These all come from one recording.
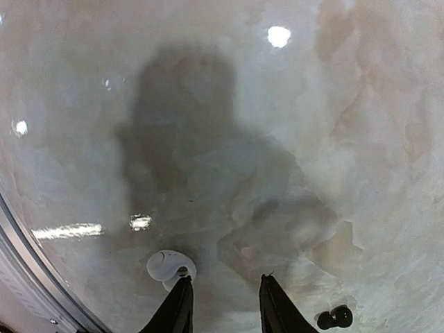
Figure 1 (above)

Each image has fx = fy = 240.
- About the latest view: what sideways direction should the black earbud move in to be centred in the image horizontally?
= left
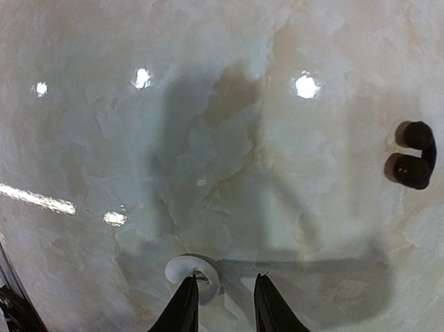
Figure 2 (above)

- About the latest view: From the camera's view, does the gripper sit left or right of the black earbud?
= left
